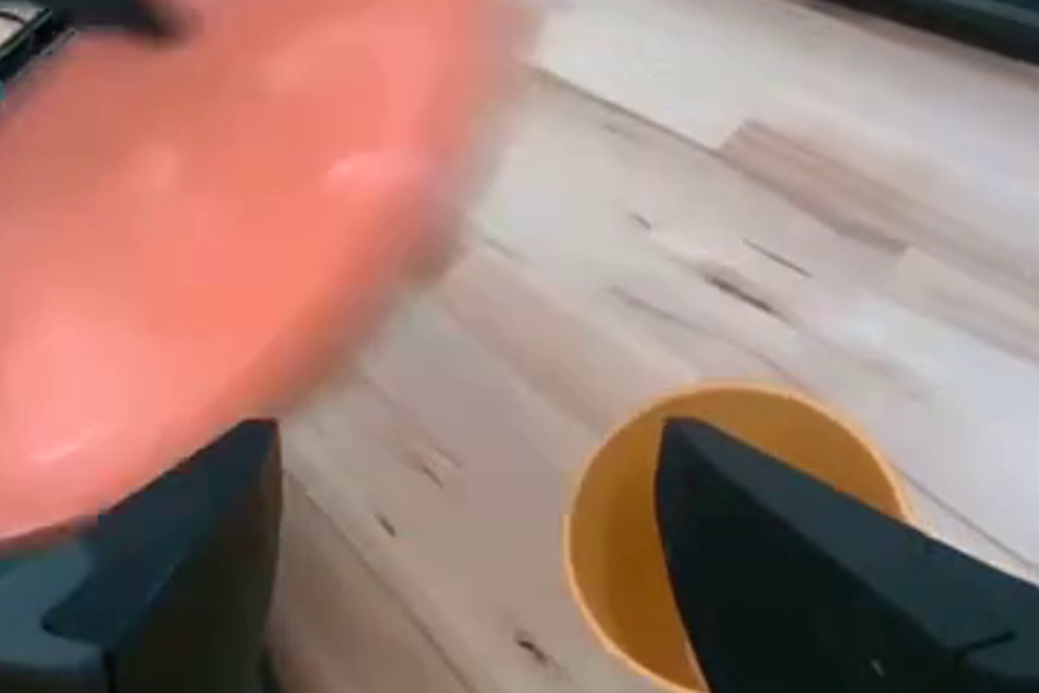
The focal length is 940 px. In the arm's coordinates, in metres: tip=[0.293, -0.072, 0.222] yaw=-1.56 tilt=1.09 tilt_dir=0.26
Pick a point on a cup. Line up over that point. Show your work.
Cup: pixel (628, 550)
Going straight down, the gripper lands: below the picture
Offset right in the picture ≈ -0.013 m
Offset up in the picture ≈ 0.056 m
Picture right, in the arm's axes = (cos(yaw), sin(yaw)) = (cos(-1.56), sin(-1.56)) = (0.011, -1.000)
Picture up, in the arm's axes = (-sin(yaw), cos(yaw)) = (1.000, 0.011)
Move = offset right × picture right + offset up × picture up = -0.013 × (0.011, -1.000) + 0.056 × (1.000, 0.011) = (0.056, 0.014) m
New position = tip + move = (0.293, -0.072) + (0.056, 0.014) = (0.349, -0.058) m
Length of the move = √(0.056² + 0.014²) = 0.058 m
Lined up already (within 0.02 m)? 0.058 ≥ 0.02, so no
